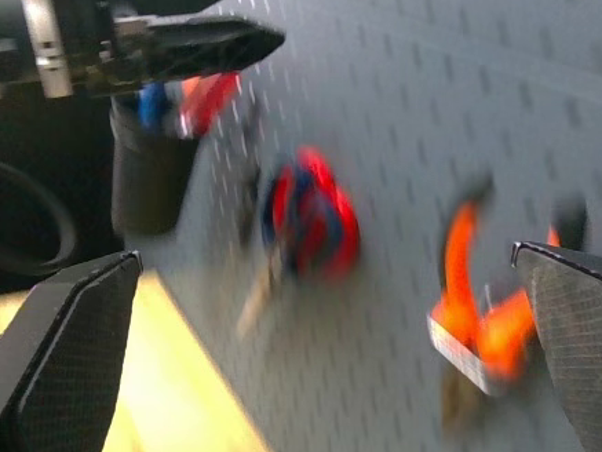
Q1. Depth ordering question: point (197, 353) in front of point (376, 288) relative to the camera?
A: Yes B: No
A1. B

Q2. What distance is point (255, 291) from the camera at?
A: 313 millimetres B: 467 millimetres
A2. B

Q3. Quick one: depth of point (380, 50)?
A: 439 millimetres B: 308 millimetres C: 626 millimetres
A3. B

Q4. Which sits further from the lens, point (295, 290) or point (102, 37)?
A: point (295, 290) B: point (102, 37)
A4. A

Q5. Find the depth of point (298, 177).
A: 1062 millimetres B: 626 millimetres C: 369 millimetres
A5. C

